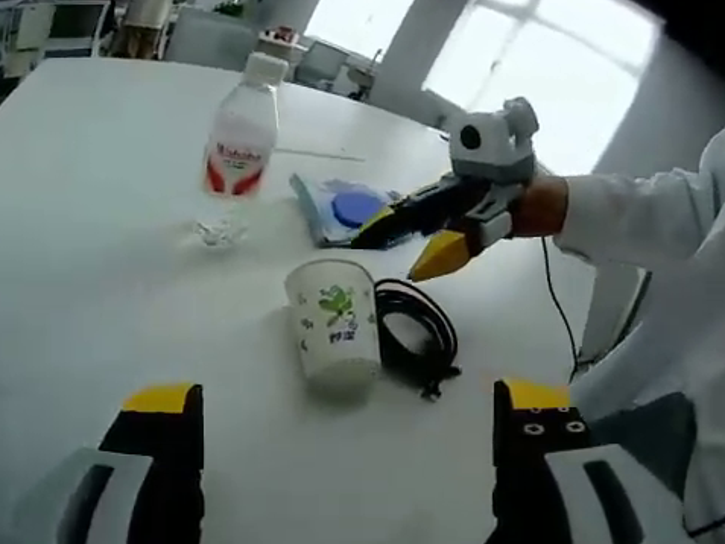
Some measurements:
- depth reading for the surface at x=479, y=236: 22.9 cm.
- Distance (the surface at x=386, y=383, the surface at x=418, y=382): 3.5 cm.
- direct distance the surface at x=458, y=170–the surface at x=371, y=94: 326.1 cm.
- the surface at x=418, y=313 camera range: 34.2 cm.
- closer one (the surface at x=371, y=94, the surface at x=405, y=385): The surface at x=405, y=385.
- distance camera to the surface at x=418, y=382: 27.4 cm.
